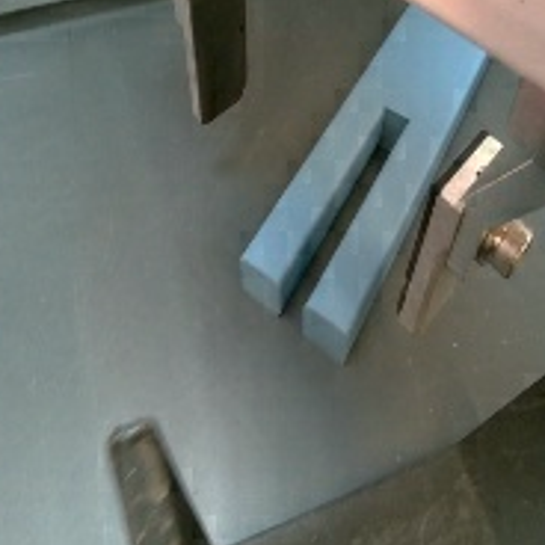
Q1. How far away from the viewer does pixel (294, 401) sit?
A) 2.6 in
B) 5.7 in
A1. B)

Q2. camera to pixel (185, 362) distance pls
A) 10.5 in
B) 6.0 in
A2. B)

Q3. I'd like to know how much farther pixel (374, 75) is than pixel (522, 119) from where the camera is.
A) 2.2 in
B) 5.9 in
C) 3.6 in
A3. C)

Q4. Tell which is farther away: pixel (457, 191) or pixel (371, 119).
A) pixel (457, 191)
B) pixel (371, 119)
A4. B)

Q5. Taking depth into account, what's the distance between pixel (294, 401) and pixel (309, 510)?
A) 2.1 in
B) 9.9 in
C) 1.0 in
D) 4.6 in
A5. C)

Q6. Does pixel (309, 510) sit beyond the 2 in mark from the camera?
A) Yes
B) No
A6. A)

